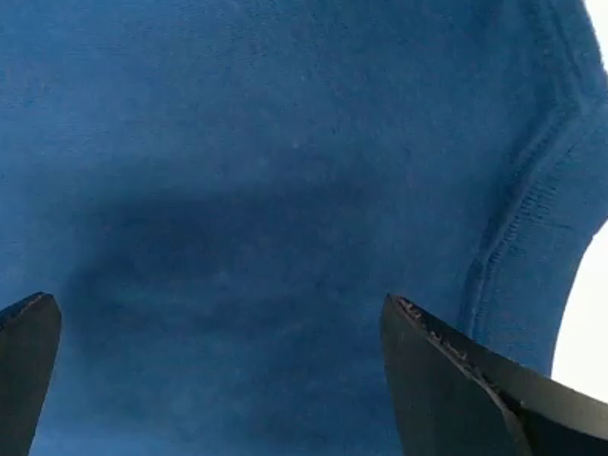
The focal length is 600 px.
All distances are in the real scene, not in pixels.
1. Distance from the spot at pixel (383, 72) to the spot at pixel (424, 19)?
About 0.014 meters.
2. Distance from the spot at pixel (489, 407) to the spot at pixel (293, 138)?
About 0.077 meters.
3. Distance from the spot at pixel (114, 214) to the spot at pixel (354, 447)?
About 0.101 meters.
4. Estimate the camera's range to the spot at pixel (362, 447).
About 0.183 meters.
